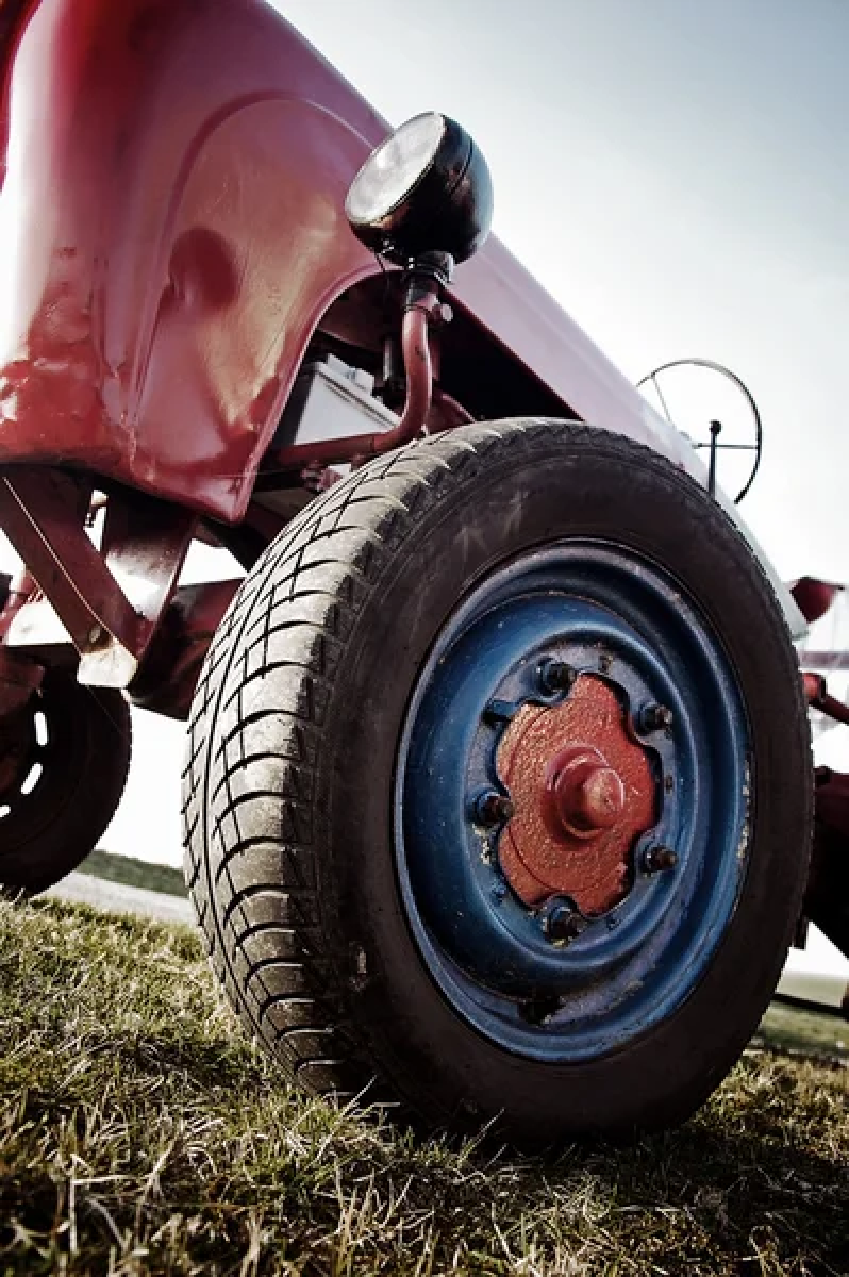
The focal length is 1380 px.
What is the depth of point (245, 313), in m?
1.41
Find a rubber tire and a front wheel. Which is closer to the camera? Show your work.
Rubber tire: pixel (343, 745), depth: about 108.8 cm
Front wheel: pixel (505, 784), depth: about 125.1 cm
Depths: 108.8 < 125.1
Answer: rubber tire
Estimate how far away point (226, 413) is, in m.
1.40
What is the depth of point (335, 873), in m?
1.07
